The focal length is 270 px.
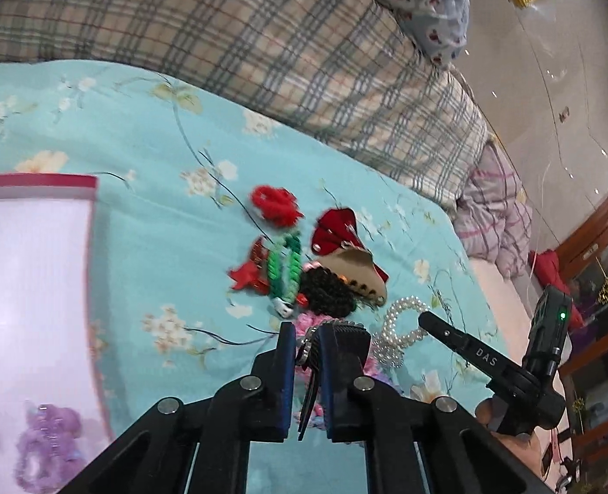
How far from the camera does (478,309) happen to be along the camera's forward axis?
515mm

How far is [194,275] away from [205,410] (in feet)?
0.646

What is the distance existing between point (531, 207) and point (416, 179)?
102.4 centimetres

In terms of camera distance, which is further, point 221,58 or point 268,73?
point 268,73

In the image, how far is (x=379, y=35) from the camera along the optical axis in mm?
368

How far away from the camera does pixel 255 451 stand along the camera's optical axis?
17.2 centimetres

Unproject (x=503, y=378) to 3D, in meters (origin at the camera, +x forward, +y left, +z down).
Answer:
(0.146, -0.153, 0.098)

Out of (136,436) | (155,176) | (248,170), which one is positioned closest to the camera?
(136,436)

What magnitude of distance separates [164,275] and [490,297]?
2.985 ft

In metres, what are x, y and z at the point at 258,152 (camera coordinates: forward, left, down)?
(0.366, 0.065, -0.135)

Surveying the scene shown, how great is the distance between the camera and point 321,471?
174 millimetres

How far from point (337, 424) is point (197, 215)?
0.879ft

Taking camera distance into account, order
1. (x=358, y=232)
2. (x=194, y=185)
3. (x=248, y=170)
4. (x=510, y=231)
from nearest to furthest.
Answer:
(x=194, y=185) → (x=248, y=170) → (x=358, y=232) → (x=510, y=231)

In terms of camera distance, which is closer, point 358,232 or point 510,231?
point 358,232

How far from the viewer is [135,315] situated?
0.185 metres

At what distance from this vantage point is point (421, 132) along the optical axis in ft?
1.883

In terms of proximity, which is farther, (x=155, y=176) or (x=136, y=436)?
(x=155, y=176)

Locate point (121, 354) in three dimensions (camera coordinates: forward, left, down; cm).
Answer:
(16.0, 14.1, 8.0)

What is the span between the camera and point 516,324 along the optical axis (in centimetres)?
78.2

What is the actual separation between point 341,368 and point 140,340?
0.173 meters

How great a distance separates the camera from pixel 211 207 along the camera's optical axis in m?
0.298

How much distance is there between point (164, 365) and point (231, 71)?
0.389 metres

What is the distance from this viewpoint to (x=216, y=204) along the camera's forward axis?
0.303 metres
